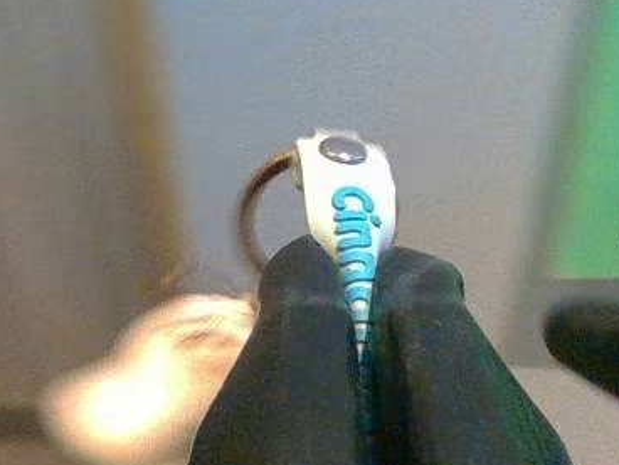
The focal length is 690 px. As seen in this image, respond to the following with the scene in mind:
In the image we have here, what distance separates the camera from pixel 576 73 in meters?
0.426

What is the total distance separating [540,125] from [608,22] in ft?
0.243

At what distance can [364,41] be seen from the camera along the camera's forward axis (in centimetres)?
41.9

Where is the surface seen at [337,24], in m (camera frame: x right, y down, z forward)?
(0.017, -0.125, 0.413)

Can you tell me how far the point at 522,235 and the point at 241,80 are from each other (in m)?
0.228

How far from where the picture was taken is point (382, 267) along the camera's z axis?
0.092 metres

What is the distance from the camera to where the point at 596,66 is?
0.421m

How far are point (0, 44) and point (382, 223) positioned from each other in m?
0.557

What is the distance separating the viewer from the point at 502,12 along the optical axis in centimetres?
40.7

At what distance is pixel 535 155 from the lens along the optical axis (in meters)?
0.461

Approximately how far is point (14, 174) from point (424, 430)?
2.109ft

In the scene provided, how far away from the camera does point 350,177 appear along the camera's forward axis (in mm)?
99

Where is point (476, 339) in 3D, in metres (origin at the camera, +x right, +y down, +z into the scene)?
(0.017, 0.011, 0.072)

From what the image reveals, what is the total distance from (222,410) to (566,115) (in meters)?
0.425

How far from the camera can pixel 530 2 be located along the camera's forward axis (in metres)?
0.402

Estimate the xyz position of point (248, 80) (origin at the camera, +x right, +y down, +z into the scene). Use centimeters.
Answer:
(-3.9, -9.7, 43.5)

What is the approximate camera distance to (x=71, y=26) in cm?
55.1
